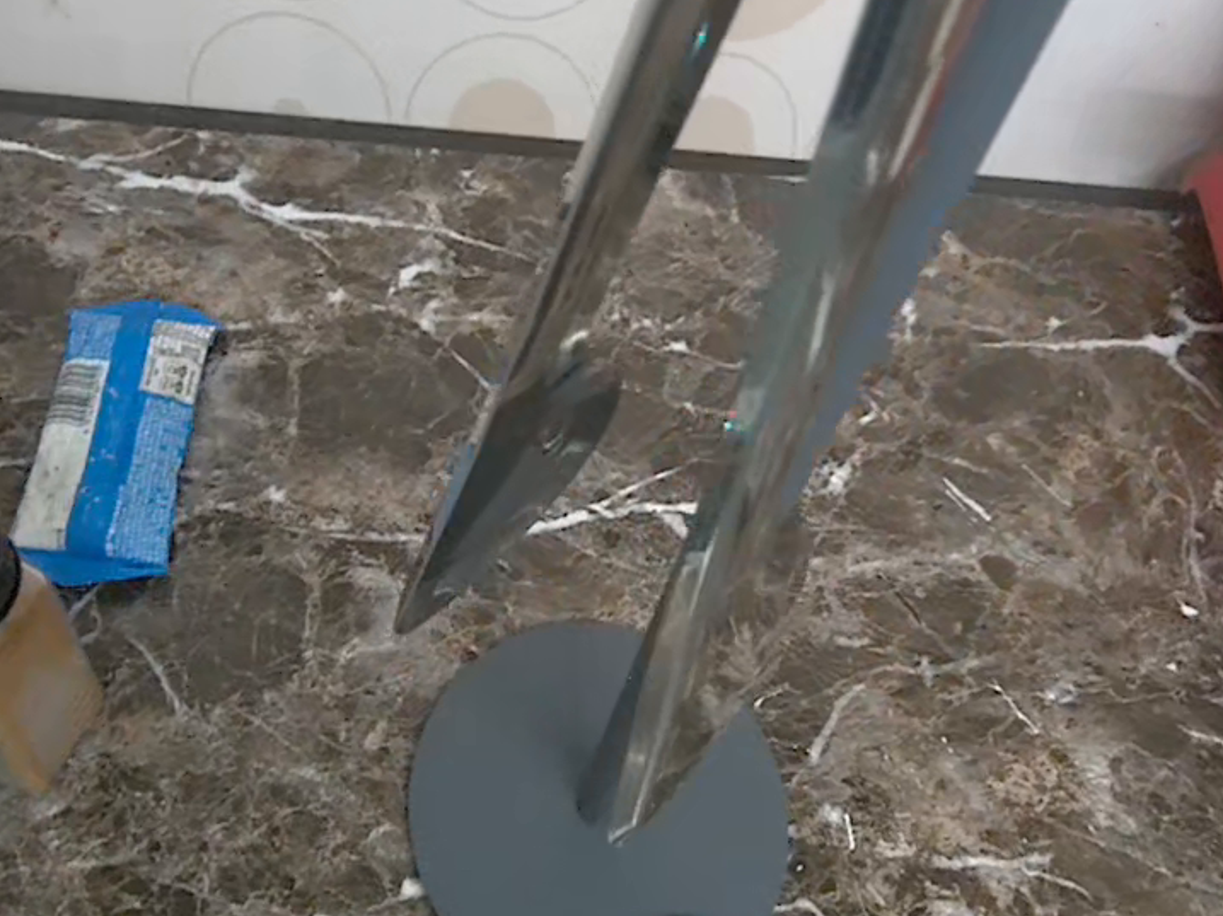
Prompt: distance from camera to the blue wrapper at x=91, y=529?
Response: It's about 43.2 centimeters away.

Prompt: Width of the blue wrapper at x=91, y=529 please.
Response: Roughly 5.5 centimeters.

